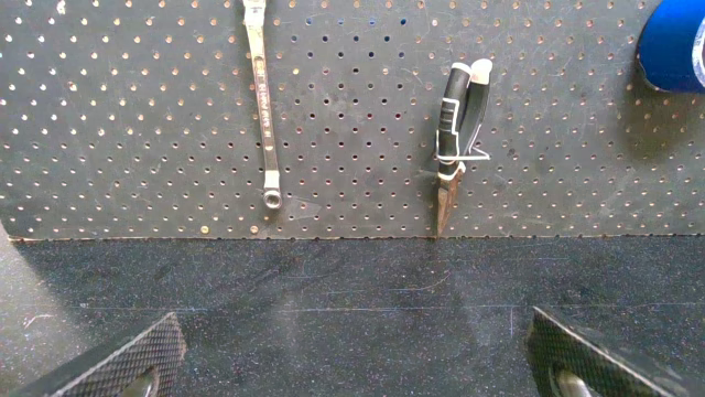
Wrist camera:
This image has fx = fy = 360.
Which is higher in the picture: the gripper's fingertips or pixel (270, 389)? The gripper's fingertips
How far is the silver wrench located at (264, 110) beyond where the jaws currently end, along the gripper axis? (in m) 0.239 meters
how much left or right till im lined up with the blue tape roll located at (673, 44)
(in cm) 23.9 centimeters to the right
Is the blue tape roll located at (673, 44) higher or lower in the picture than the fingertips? Higher
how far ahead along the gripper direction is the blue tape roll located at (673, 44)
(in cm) 24.6 centimeters
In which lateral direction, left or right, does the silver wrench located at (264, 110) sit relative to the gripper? Left
